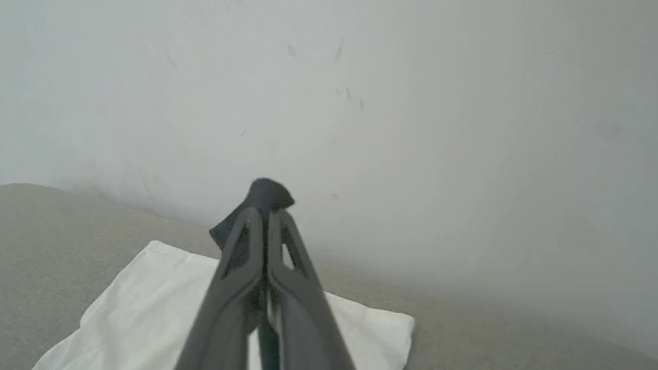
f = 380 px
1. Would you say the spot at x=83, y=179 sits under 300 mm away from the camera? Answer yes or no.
No
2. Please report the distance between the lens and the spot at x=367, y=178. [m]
0.539 m
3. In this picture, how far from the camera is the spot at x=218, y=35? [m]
0.484 m
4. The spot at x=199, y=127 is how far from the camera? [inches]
22.6 in
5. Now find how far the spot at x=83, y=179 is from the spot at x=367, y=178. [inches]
24.3 in
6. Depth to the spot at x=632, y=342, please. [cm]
56.2 cm
